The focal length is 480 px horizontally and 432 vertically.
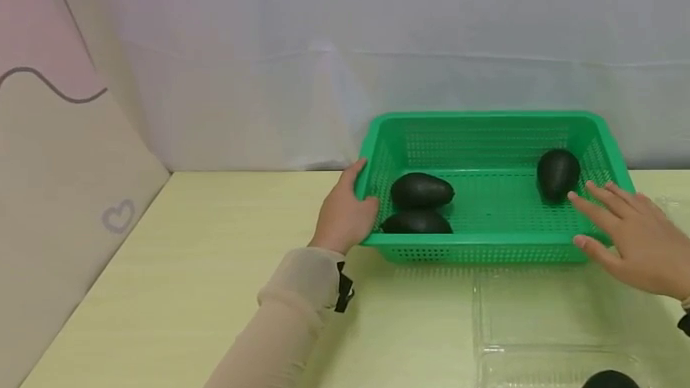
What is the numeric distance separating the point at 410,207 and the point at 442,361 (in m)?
0.214

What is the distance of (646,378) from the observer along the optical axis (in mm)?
454

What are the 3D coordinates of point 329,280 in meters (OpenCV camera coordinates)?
(-0.012, 0.092, 0.491)

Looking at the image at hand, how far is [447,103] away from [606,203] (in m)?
0.291

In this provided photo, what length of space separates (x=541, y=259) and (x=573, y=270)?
4.5cm

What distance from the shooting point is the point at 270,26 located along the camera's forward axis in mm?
629

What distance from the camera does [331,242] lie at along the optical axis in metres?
0.517

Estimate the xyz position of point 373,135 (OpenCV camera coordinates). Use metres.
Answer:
(0.039, -0.092, 0.680)

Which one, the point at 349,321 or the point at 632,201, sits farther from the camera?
the point at 349,321

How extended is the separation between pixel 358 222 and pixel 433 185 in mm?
153

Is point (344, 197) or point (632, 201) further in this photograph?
point (344, 197)

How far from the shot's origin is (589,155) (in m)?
0.623

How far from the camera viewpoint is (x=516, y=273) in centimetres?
59.1

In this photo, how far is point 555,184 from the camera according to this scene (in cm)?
63.4

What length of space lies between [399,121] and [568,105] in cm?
25.4

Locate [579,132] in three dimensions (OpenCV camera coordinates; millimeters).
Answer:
(340, -97, 643)

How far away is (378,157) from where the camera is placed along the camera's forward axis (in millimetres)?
670

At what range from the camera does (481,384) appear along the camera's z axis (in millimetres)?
506

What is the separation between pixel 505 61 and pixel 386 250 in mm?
325

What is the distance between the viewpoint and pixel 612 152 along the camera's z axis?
566mm
